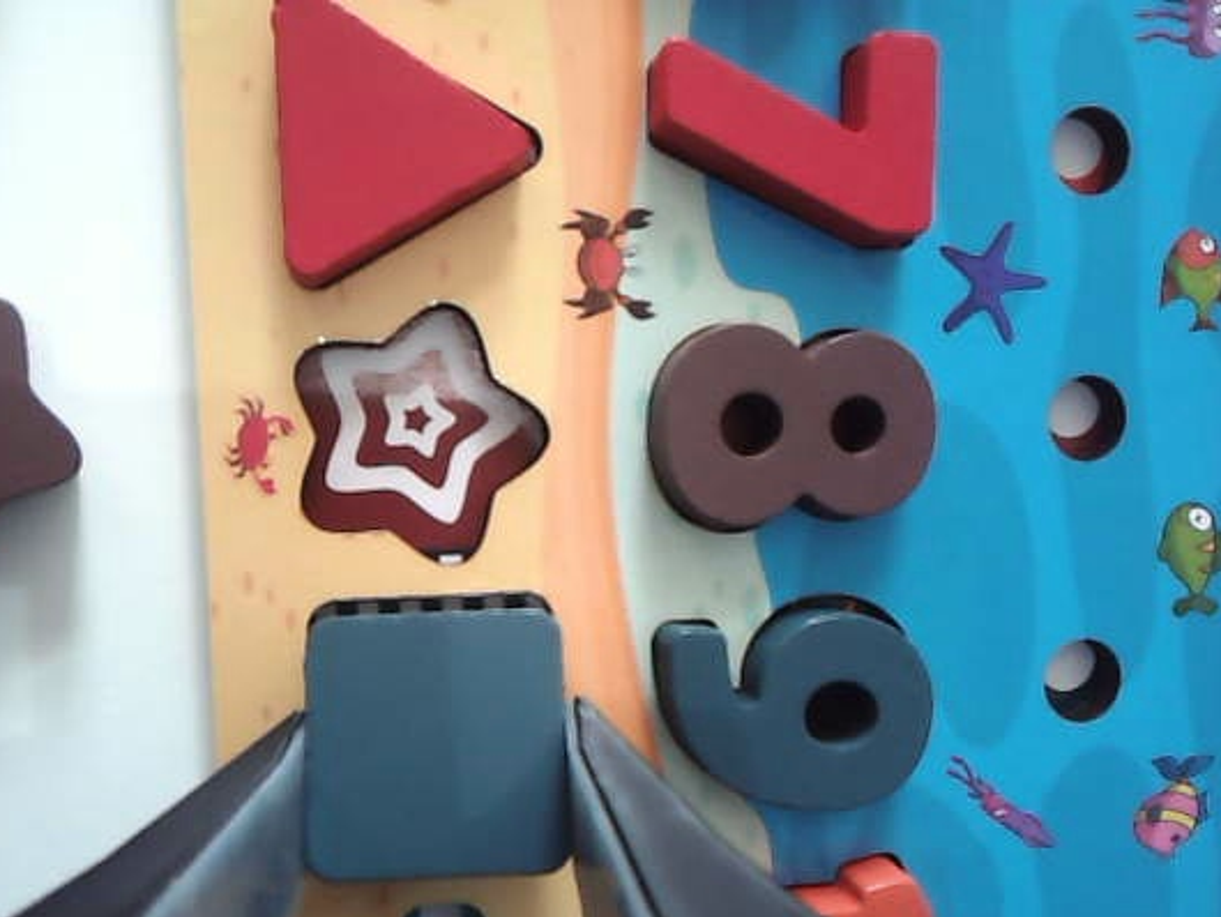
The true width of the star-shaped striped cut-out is 3.3 centimeters.
